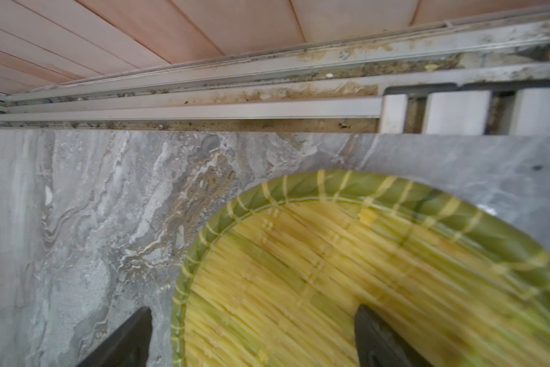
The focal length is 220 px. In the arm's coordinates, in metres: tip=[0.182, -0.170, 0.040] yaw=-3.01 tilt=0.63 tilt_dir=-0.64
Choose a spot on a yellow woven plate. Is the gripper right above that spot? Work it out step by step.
Yellow woven plate: pixel (323, 242)
Going straight down, the gripper lands at: (279, 293)
Error right in the image ≈ 0.024 m
Error up in the image ≈ 0.029 m
Image right, in the arm's axes = (cos(yaw), sin(yaw)) = (cos(-3.01), sin(-3.01)) = (-0.991, -0.131)
Image up, in the arm's axes = (-sin(yaw), cos(yaw)) = (0.131, -0.991)
Move = error right × image right + error up × image up = 0.024 × (-0.991, -0.131) + 0.029 × (0.131, -0.991) = (-0.020, -0.032) m
Goal = tip + move = (0.182, -0.170) + (-0.020, -0.032) = (0.162, -0.202) m
Distance to move = √((-0.020)² + (-0.032)²) = 0.038 m
Lined up (within 0.02 m)? 0.038 ≥ 0.02, so no
